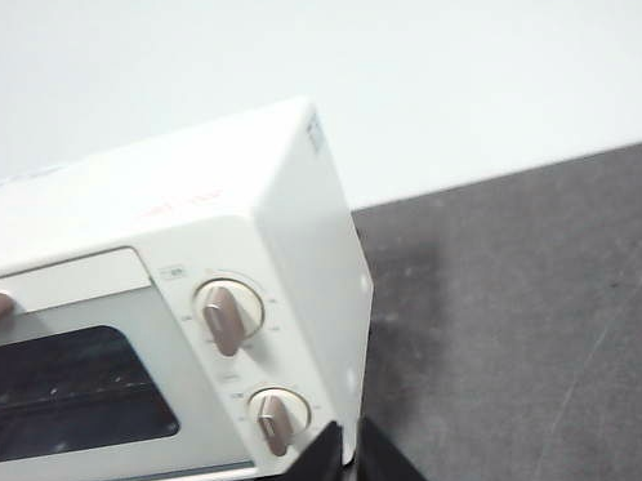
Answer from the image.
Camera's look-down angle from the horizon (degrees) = 24
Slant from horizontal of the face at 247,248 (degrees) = 89
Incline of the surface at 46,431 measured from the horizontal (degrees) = 8
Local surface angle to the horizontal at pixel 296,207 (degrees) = 88
